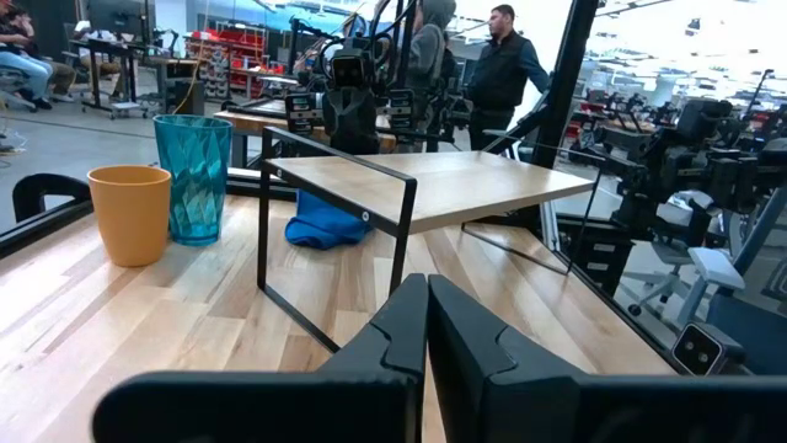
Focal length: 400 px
How long would the orange mug be if I held it up to a ruler? (in mm) Roughly is fine. Leave out the unit.
118
Tell me: the orange mug or the teal tumbler, which is nearer the camera?
orange mug
